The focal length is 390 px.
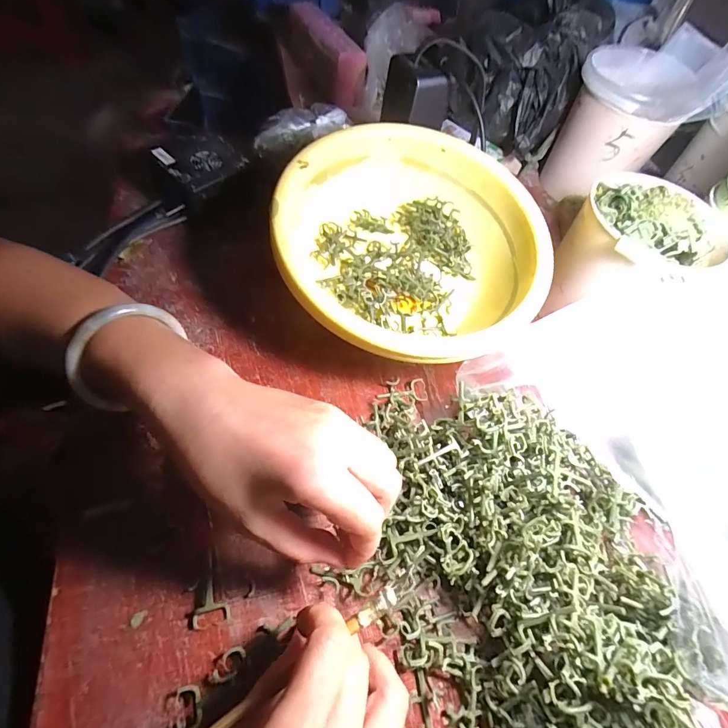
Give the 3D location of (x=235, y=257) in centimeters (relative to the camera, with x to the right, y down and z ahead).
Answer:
(-12.5, -10.5, 37.8)

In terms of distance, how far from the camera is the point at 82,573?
24.6cm

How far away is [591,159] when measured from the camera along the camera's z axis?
17.58 inches

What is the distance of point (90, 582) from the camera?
245mm

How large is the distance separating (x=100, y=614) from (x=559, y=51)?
652 millimetres

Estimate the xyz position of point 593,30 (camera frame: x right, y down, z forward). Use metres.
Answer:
(0.255, -0.372, 0.422)

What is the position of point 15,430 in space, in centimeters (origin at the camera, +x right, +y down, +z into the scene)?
(-31.0, 5.8, 34.9)

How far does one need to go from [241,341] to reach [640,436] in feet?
1.131

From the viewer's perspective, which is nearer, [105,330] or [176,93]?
[105,330]

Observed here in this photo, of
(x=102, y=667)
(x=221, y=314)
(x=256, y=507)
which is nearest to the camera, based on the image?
(x=256, y=507)

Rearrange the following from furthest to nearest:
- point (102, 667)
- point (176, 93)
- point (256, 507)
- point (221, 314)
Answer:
1. point (176, 93)
2. point (221, 314)
3. point (102, 667)
4. point (256, 507)

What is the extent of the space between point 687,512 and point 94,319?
42.7 centimetres

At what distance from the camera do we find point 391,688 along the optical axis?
0.197 metres

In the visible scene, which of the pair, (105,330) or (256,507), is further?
(105,330)

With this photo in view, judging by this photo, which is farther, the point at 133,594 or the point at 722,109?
the point at 722,109

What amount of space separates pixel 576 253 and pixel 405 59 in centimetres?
24.9

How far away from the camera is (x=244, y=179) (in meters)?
0.378

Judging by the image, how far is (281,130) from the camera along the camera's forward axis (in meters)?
0.394

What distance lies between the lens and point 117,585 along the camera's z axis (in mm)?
246

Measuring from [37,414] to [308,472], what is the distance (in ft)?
1.055

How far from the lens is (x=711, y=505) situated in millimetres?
288

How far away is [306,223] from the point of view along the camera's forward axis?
35.6cm

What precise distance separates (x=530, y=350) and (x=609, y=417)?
0.094m
